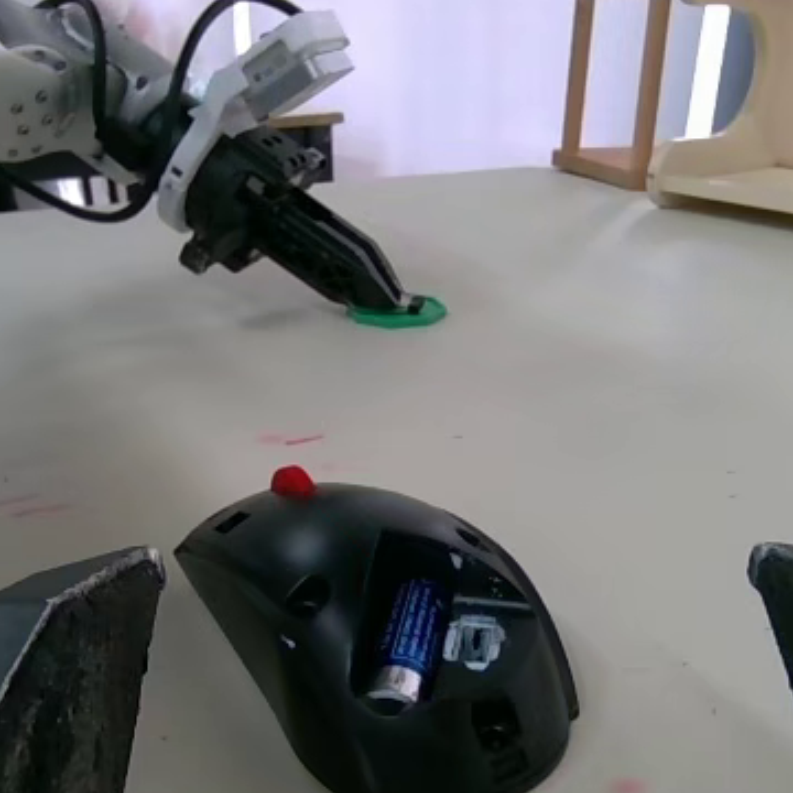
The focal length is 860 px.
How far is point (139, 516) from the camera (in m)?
0.260
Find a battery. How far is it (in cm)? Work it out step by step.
Position in the image: (415, 624)
Edges: (381, 635), (436, 651)
Span in pixels = √((436 − 381)² + (651 − 635)²) = 57 px
Actual span ≈ 1.1 cm
Depth = focal length × actual span / span in pixels = 860 × 1.1 / 57 = 16.6 cm
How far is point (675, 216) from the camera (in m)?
0.641
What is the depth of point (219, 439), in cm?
30.8
